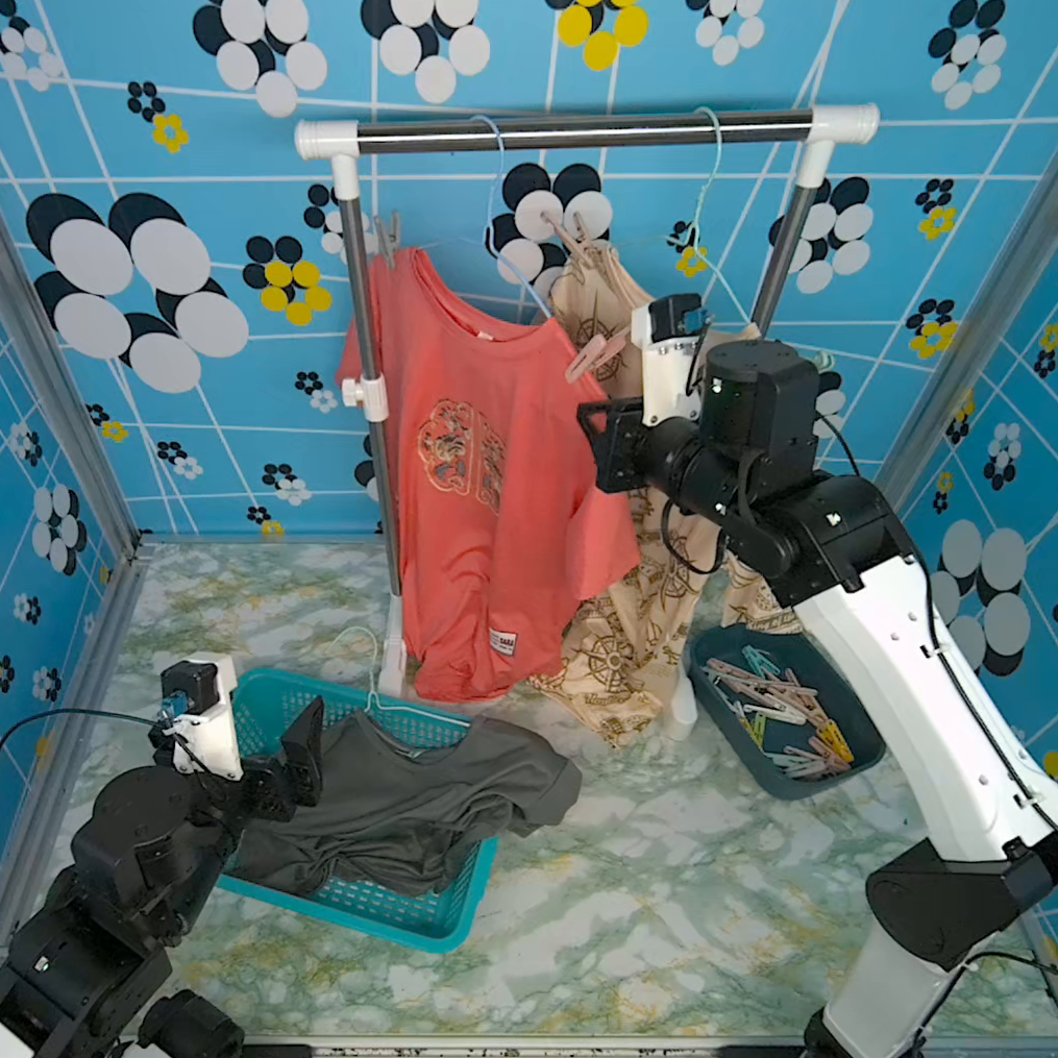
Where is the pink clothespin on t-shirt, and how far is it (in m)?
(585, 245), 0.821 m
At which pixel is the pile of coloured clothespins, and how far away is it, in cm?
(777, 711), 101.5 cm
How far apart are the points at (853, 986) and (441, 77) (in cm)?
92.7
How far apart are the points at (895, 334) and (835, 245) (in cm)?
16.5
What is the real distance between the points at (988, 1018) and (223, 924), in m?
0.82
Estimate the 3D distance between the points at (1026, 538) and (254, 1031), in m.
1.05
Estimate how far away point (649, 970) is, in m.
0.82
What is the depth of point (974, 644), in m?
1.00
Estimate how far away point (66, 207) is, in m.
0.87
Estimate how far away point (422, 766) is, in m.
0.92
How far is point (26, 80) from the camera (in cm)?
77.9
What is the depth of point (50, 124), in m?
0.81
